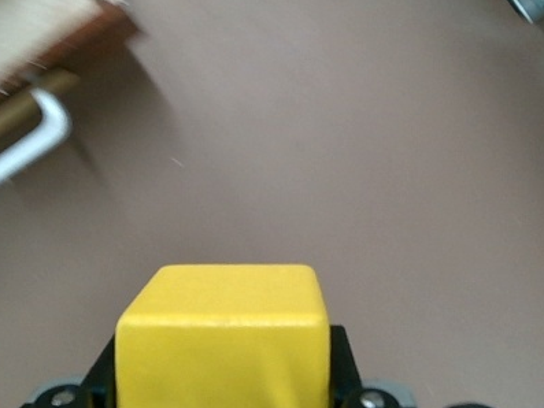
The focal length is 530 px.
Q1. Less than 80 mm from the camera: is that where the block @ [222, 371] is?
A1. nope

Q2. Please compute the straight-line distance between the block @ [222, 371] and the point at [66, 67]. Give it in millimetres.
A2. 311 mm

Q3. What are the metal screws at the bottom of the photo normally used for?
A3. Fastening parts together

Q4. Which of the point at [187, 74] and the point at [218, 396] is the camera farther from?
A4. the point at [187, 74]

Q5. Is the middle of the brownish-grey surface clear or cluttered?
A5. The middle of the surface is clear.

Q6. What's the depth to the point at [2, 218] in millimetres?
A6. 513 mm

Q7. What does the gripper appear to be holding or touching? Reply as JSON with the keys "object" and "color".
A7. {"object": "block", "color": "yellow"}

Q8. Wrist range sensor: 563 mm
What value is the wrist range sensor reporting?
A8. 563 mm

